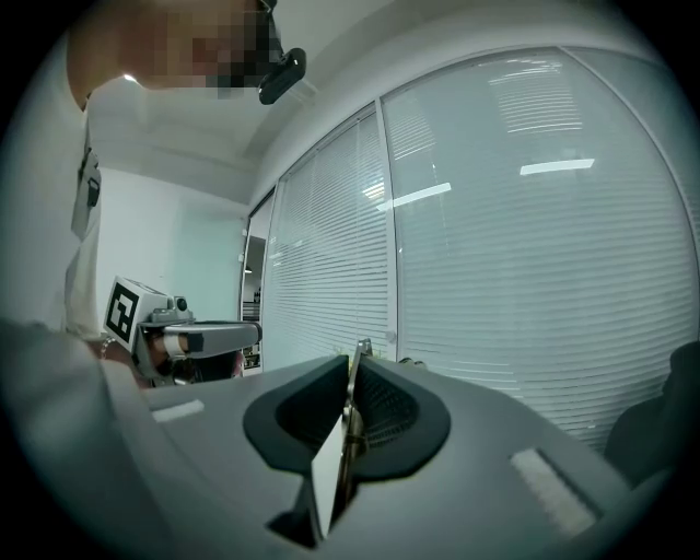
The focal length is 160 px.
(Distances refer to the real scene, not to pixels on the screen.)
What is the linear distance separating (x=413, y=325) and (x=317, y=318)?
0.457 metres

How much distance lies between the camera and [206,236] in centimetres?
159.8

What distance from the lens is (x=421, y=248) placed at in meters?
0.485

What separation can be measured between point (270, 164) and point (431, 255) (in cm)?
212.7

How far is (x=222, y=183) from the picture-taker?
1.736 m

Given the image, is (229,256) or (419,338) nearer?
(419,338)

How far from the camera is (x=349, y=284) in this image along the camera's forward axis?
2.172 feet

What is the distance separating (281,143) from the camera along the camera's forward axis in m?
1.590

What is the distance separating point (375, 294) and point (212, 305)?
6.660 feet

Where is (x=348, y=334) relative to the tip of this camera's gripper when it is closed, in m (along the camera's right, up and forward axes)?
(-0.003, -0.176, 0.522)

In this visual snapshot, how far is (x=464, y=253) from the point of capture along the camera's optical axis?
0.400 m

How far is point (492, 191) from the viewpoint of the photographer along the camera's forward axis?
34.9cm

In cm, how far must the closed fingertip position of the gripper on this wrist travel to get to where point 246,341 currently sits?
11.6

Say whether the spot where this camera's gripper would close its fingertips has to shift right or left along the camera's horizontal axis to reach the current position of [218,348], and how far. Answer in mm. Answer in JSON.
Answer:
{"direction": "left", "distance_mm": 124}

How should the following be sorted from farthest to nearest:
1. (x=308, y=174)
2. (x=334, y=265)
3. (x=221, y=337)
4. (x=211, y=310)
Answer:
(x=211, y=310), (x=308, y=174), (x=334, y=265), (x=221, y=337)

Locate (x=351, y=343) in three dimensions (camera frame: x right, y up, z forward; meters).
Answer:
(0.003, -0.263, 0.610)

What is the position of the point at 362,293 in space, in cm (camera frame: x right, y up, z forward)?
(4.4, -6.6, 61.4)

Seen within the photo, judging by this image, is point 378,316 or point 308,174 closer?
point 378,316

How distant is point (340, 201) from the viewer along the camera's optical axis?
0.777 metres

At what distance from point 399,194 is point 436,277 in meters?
0.331

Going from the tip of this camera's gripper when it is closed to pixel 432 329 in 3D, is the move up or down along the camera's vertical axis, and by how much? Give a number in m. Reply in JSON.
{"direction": "down", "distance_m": 0.101}

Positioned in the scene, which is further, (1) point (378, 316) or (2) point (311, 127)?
(2) point (311, 127)

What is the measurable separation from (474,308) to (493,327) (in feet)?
0.228

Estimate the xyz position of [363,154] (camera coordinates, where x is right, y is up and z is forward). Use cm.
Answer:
(6.4, 60.6, 71.7)

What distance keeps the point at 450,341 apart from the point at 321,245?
0.690 meters

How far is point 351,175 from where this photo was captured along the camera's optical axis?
2.468ft

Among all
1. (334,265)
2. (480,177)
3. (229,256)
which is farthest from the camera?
(229,256)
